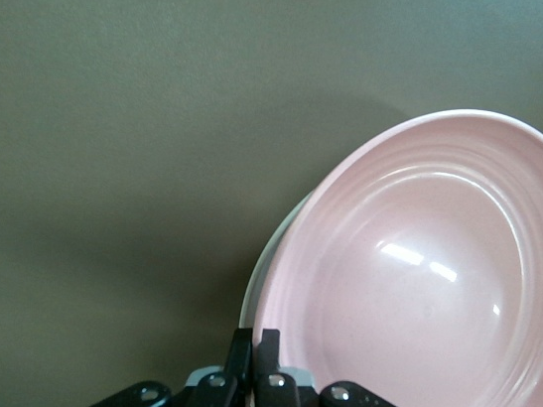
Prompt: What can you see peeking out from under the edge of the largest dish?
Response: A pale, slightly greenish dish is peeking out from under the pink one.

Prompt: I need to know which of the spot at (431, 56) and the pink plate at (436, 282) is farther from the camera.
Response: The spot at (431, 56)

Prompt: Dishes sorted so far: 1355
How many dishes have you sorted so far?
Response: I have sorted 1355 dishes so far.

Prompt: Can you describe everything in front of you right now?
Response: I see a shiny, round pink dish on the right, overlapping another pale dish that is mostly hidden. They are against a plain grey-green surface with a soft shadow to their left. My black gripper fingers are at the bottom, close to the rims.

